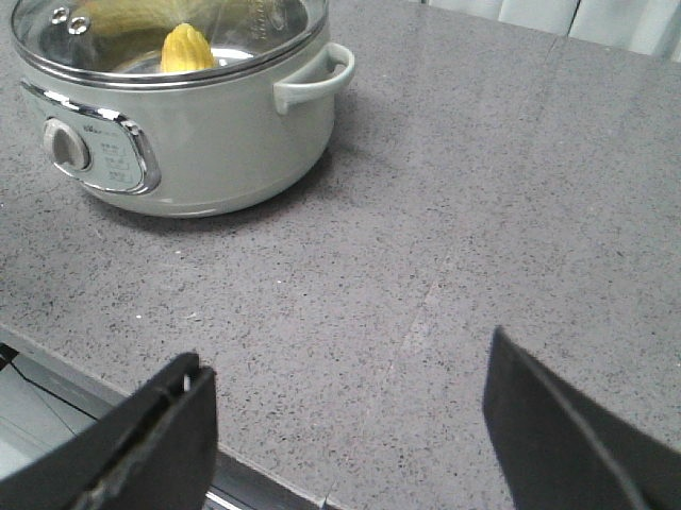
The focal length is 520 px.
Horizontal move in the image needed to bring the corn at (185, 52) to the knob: left.
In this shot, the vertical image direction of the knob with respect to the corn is down.
